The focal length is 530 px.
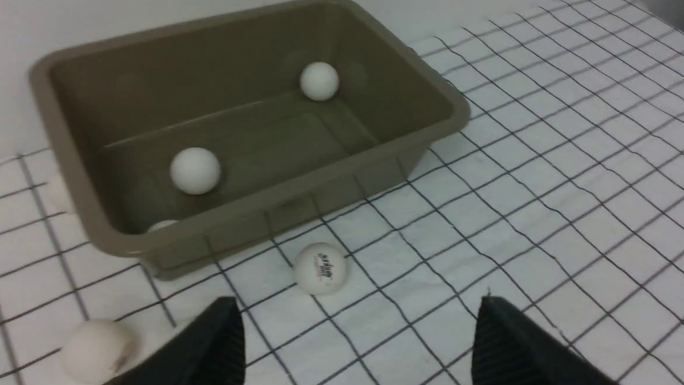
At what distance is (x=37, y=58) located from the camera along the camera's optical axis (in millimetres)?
435

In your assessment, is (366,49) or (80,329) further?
(366,49)

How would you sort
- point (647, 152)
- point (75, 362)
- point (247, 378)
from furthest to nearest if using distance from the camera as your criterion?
1. point (647, 152)
2. point (247, 378)
3. point (75, 362)

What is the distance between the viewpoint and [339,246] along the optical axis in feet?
1.448

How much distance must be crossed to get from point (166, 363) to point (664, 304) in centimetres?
46.6

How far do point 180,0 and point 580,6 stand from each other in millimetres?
605

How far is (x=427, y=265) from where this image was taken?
438 millimetres

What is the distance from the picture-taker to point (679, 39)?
763 millimetres

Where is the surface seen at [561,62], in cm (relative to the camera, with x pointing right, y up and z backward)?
(28.2, 16.6, -68.3)

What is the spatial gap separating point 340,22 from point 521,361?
50.0cm

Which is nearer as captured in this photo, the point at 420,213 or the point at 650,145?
the point at 420,213

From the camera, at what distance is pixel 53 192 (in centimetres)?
42.4

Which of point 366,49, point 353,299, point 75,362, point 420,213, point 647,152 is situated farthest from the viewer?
point 647,152

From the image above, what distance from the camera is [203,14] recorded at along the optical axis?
49.1cm

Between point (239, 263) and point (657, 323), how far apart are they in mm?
339

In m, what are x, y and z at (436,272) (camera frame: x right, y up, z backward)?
(0.077, -0.066, -0.433)

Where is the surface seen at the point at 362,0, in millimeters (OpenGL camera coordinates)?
(23, 210, -584)

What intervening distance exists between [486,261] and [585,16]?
508 millimetres

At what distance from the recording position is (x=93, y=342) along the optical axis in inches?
12.95

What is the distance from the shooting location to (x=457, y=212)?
483 millimetres

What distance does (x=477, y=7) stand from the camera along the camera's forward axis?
2.306ft

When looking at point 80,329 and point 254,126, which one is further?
point 254,126

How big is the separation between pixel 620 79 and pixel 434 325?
1.502 ft
